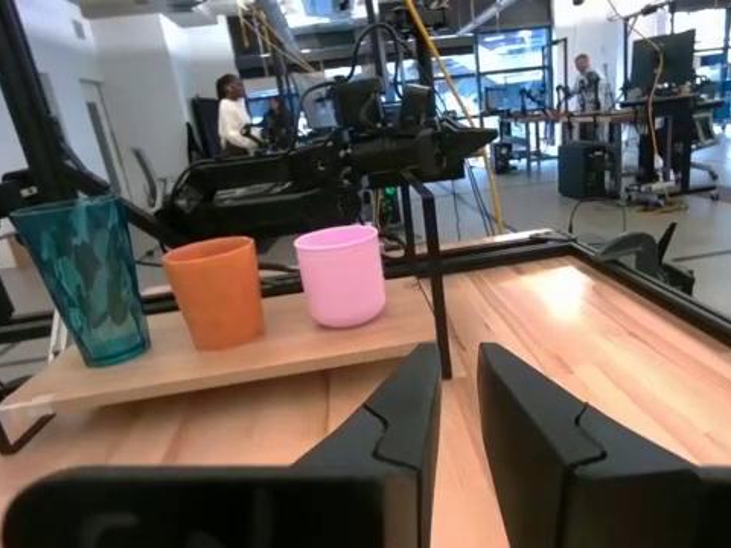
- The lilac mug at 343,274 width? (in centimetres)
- My estimate is 8.3 cm.
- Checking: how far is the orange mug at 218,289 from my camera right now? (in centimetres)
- I'd say 46.6 cm.
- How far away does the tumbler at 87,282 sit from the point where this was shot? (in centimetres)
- I'd say 45.8 cm.
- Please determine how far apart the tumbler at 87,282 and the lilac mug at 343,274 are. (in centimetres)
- It comes to 23.8 cm.
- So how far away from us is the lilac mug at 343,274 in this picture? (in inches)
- Looks like 18.9 in.
